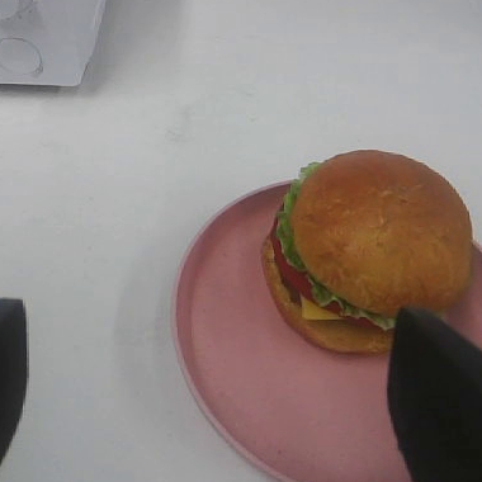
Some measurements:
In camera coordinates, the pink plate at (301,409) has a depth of 34.1 centimetres.
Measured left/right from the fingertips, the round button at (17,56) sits 14.7 centimetres to the left.
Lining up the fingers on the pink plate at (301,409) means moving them 4.9 centimetres to the right and 16.3 centimetres down.
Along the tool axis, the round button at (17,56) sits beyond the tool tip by 40.1 centimetres.
